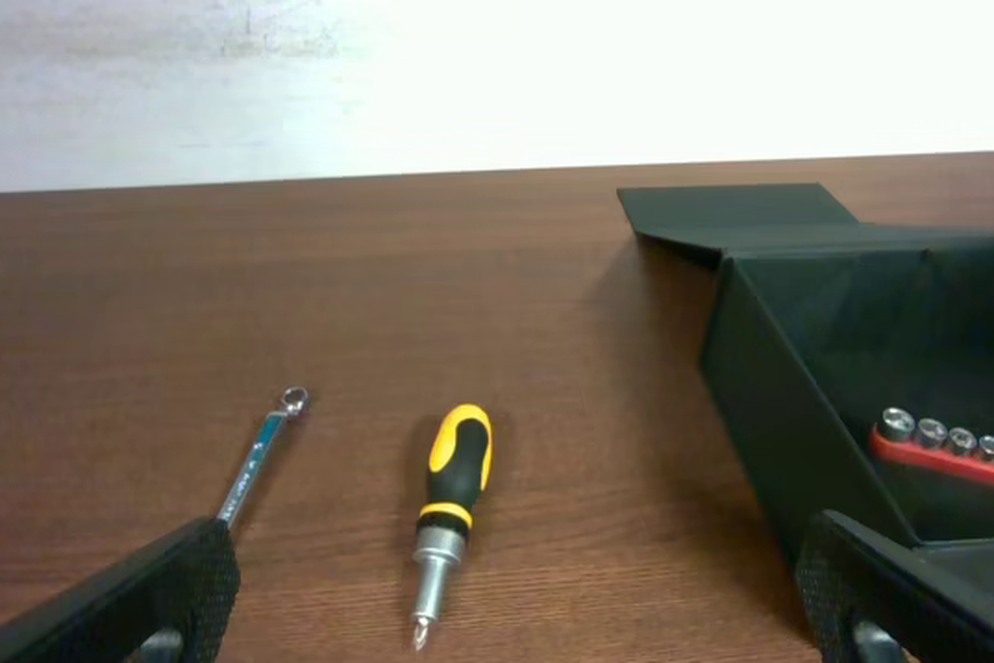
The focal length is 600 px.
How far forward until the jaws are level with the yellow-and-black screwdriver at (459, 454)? Approx. 6.4 inches.
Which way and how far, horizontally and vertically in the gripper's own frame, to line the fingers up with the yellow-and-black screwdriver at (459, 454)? Left 1.1 inches / down 4.2 inches.
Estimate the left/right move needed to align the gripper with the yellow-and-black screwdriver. Left 1.1 inches.
